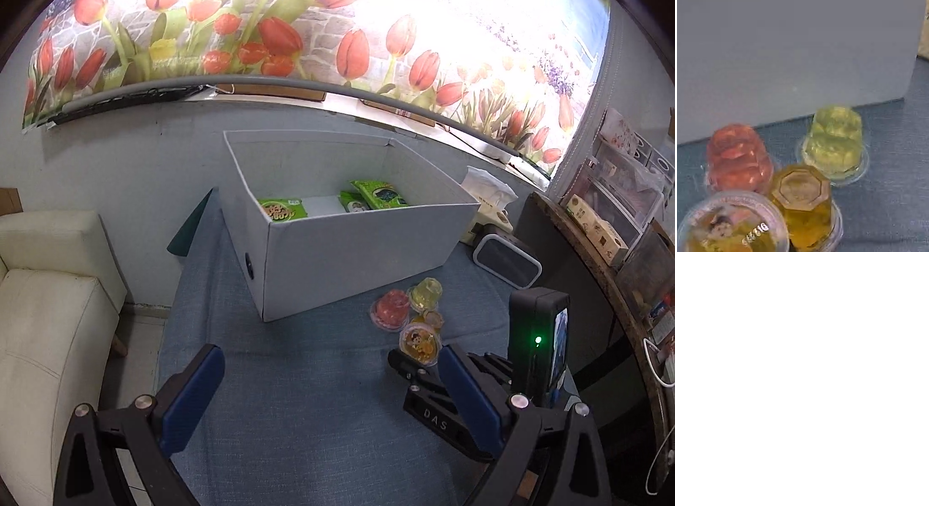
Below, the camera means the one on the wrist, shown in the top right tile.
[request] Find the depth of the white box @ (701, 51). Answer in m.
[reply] 0.142 metres
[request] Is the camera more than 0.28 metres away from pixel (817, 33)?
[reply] nope
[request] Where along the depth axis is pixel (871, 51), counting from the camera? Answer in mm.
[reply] 186 millimetres
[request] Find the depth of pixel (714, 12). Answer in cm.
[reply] 13.1 centimetres
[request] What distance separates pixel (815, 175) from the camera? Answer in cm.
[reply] 12.8 centimetres
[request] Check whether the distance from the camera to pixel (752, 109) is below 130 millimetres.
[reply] nope
